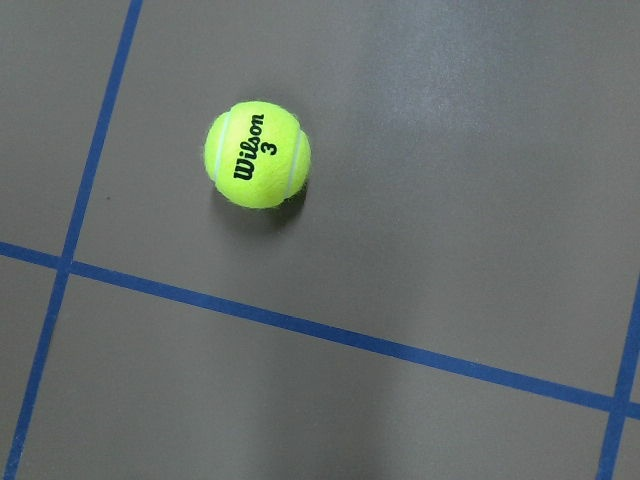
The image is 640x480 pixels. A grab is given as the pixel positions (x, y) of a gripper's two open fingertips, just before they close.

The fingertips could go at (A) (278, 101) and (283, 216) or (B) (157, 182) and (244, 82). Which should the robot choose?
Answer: A

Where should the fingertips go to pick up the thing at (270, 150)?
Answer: [[215, 208], [307, 108]]

